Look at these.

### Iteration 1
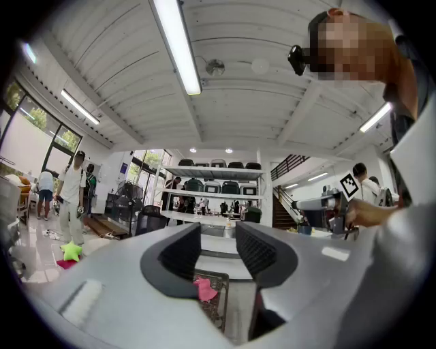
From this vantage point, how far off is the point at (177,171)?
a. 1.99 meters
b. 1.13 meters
a
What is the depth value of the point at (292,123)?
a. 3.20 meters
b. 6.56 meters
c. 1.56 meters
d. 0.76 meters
c

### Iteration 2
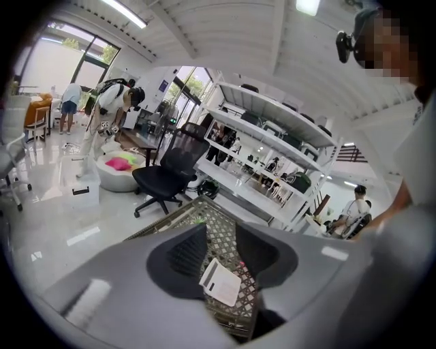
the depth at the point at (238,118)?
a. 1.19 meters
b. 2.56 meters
a
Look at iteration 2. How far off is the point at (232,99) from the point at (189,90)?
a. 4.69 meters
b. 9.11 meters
a
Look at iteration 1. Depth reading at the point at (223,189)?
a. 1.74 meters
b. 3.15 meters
a
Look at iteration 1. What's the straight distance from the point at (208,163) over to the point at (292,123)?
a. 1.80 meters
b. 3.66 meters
a
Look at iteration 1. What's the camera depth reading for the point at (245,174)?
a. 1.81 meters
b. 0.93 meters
a
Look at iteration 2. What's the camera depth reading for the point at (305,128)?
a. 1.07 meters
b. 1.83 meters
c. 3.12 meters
a
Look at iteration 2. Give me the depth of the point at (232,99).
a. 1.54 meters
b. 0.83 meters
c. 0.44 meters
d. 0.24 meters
a
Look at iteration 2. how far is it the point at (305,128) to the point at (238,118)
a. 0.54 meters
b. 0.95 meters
b
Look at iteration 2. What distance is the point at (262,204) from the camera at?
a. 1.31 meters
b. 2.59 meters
a
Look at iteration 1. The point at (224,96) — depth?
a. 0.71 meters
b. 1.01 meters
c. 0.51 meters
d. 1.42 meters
d
